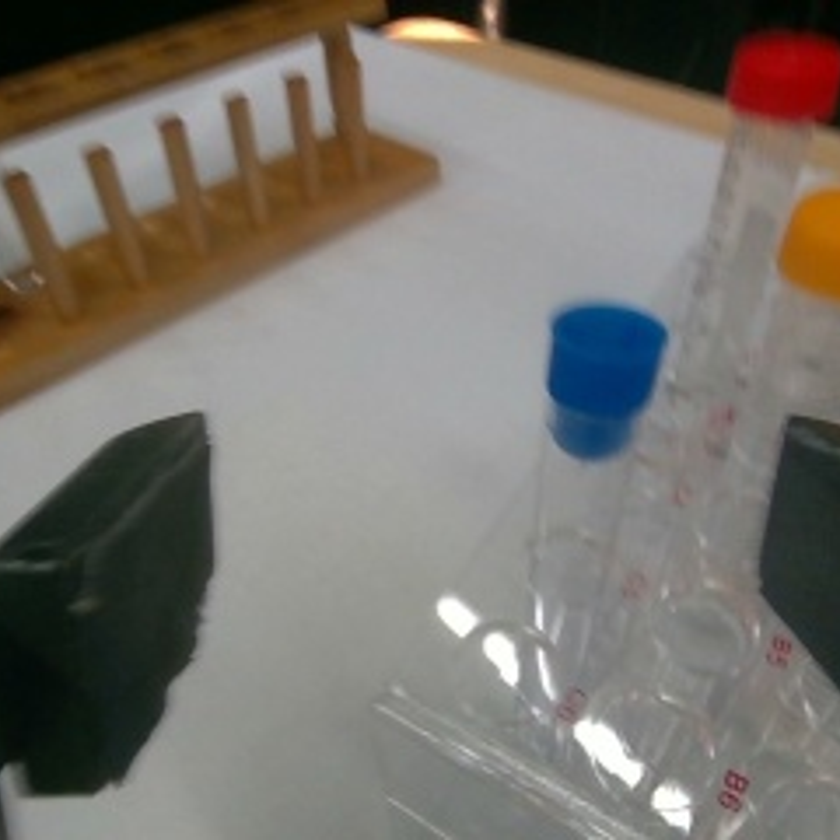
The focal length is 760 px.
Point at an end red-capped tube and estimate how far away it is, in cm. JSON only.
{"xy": [785, 78], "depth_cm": 15.0}
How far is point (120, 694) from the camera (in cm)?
6.9
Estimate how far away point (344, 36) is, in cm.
35.5
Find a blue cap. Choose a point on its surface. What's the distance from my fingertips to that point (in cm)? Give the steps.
Where the fingertips would meet: at (471, 478), depth: about 11.2 cm
Blue cap: at (607, 334), depth: about 10.8 cm
Ahead = object depth - fingertip depth = 10.8 - 11.2 = -0.4 cm
Right of the fingertips: about 1.9 cm
Down from the fingertips: about -2.1 cm
Straight-line distance = sqrt(ahead^2 + right^2 + down^2) = sqrt((-0.4)^2 + 1.9^2 + (-2.1)^2) = 2.9 cm
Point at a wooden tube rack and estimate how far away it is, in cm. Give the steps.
Pixel: (180, 253)
Edges: (84, 57), (173, 315)
Span in the image = sqrt((173 - 84)^2 + (315 - 57)^2) = 273 px
Actual span: about 10.7 cm
Depth = focal length * actual span / span in the image = 760 * 10.7 / 273 = 29.8 cm
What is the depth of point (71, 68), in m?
0.298
